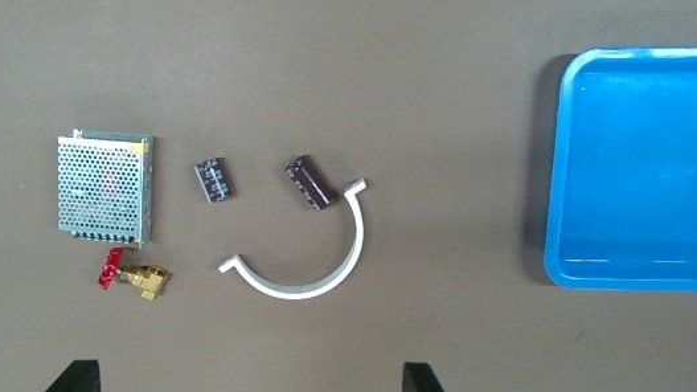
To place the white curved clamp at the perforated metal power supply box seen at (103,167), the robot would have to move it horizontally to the left in the image.
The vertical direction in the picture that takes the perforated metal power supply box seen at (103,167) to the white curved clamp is down.
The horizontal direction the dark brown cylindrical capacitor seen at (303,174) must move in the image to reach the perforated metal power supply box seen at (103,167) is left.
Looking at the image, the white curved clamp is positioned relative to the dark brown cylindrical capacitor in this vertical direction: down.
